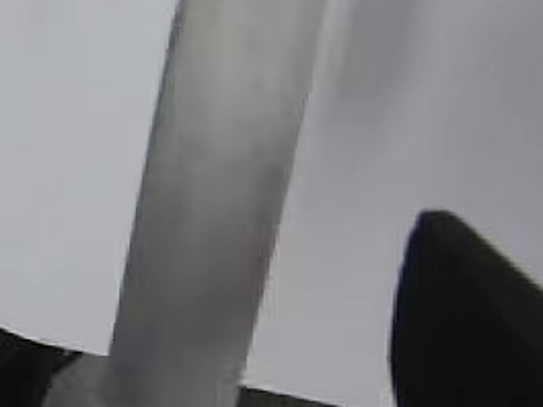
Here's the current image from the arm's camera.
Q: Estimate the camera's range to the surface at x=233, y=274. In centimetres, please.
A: 13.2 centimetres
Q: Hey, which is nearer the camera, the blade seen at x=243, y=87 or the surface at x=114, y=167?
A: the blade seen at x=243, y=87
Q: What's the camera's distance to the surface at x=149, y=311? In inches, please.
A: 5.2 inches
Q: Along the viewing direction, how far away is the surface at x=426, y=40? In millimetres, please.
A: 268 millimetres
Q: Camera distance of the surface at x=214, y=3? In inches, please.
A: 4.7 inches
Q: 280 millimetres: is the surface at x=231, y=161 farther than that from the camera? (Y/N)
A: N
